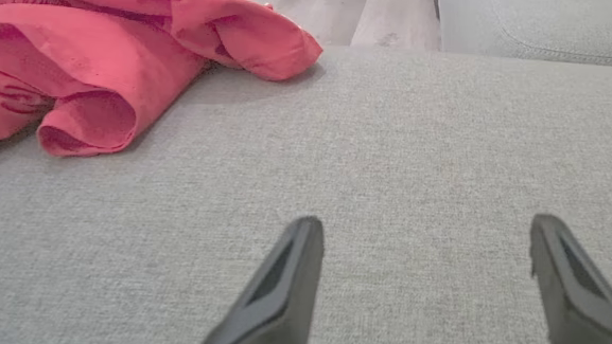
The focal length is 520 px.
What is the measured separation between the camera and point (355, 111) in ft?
1.103

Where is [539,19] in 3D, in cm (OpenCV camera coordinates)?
(31.0, -20.8, 65.3)

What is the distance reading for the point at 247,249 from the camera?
236 mm

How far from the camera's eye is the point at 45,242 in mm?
251

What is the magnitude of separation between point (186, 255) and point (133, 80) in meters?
0.124

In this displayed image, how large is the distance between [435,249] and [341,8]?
179.6cm

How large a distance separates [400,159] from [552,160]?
8.8cm

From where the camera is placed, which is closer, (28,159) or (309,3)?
(28,159)

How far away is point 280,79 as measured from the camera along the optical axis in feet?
1.235

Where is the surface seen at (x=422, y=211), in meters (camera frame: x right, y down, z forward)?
(0.056, 0.019, 0.247)

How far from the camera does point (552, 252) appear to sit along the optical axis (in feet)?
0.278

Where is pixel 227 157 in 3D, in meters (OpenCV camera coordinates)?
(-0.041, -0.008, 0.297)

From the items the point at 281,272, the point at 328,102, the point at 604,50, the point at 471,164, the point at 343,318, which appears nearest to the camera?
the point at 281,272

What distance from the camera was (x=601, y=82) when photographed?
38.3 cm

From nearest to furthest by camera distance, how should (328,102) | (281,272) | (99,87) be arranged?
(281,272)
(99,87)
(328,102)

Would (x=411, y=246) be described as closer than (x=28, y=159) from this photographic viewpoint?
Yes

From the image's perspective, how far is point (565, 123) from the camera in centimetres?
31.3

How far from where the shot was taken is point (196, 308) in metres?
0.213

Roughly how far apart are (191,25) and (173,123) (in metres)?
0.069

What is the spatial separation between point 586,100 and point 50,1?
0.373 metres

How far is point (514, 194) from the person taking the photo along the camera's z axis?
0.251 metres

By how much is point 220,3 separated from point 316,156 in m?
0.130

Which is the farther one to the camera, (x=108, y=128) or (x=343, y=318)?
(x=108, y=128)
